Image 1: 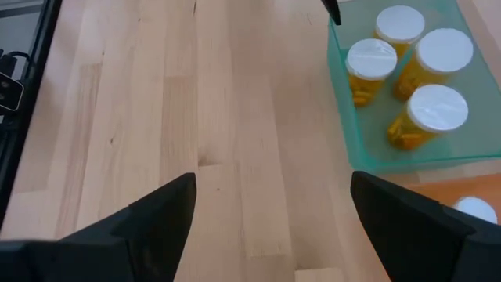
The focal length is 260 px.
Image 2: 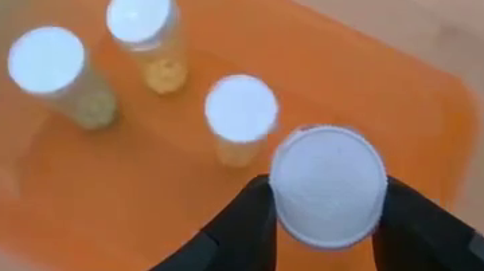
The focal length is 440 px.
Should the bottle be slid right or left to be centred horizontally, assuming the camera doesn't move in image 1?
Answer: Left
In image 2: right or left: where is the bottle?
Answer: Left
